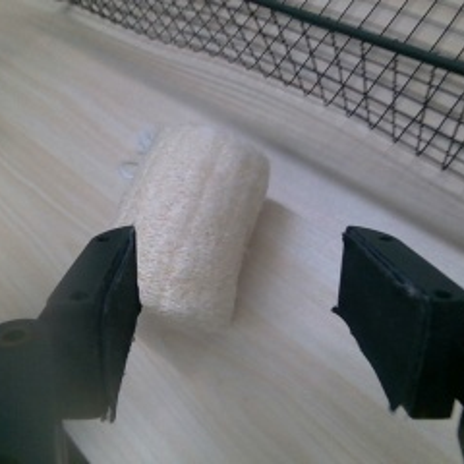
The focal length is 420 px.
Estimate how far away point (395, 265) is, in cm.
8.1
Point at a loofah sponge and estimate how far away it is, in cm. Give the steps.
Pixel: (192, 202)
Edges: (160, 318), (212, 130)
Size in the image = √((212 - 160)² + (318 - 130)²) = 195 px
Real size ≈ 8.0 cm
Depth = focal length × real size / size in the image = 420 × 8.0 / 195 = 17.2 cm
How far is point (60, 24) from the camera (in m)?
0.327
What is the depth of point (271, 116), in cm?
22.9
